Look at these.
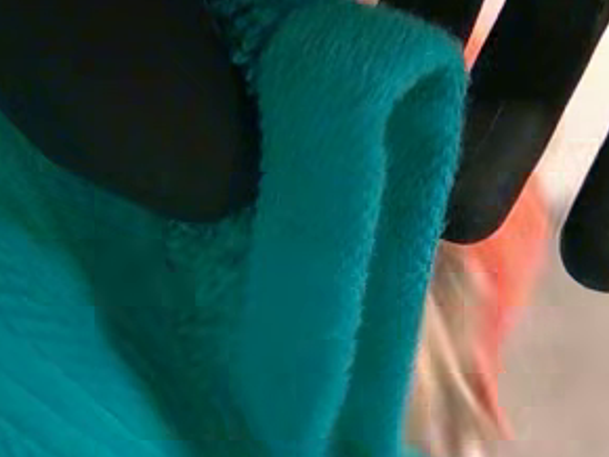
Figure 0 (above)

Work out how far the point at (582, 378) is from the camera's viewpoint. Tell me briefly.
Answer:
Around 74.8 centimeters.
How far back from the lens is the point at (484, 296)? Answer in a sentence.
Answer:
It's roughly 44.1 centimeters from the lens.
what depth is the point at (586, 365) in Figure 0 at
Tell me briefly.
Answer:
Maybe 75.6 centimeters.
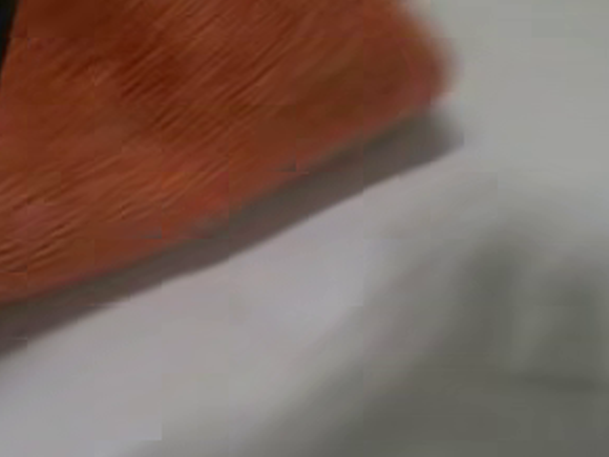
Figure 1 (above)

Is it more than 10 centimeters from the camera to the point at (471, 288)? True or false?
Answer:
True.
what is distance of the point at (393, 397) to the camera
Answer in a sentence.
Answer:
The point at (393, 397) sits about 18.5 centimeters away.
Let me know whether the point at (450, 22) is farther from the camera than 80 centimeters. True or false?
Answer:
False.
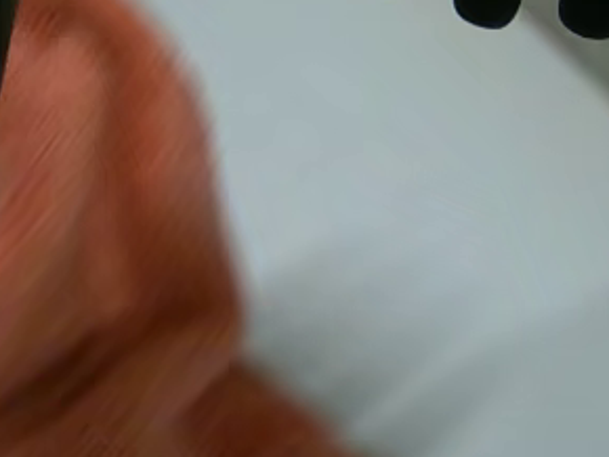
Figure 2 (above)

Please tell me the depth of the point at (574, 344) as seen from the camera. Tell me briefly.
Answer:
Roughly 38.7 centimeters.
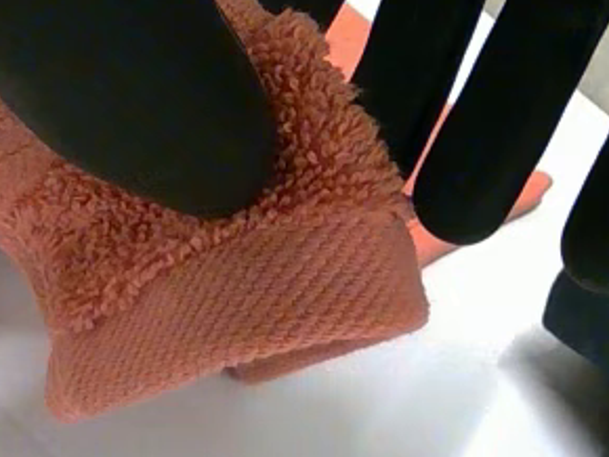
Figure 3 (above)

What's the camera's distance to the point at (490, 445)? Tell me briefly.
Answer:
23.1 centimeters or so.
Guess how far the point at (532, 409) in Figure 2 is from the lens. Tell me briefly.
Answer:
33.9 centimeters from the camera.
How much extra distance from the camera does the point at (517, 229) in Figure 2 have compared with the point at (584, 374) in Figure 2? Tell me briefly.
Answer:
5.9 centimeters farther.
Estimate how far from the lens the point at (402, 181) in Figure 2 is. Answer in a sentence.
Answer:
The camera is 40.9 centimeters from the point at (402, 181) in Figure 2.
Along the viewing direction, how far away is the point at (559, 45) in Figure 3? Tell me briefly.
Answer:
Looks like 12.8 centimeters.
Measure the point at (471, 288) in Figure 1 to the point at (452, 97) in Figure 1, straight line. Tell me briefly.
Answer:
~12.8 centimeters
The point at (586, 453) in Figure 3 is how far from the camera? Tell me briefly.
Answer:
Roughly 25.1 centimeters from the viewpoint.
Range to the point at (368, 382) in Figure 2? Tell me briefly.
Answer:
Depth: 30.6 centimeters.
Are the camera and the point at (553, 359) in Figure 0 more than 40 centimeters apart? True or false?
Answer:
True.
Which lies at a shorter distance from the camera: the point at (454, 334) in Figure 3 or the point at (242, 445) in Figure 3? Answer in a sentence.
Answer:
The point at (242, 445) in Figure 3 is closest.
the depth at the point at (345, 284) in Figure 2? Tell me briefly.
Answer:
Close to 33.6 centimeters.
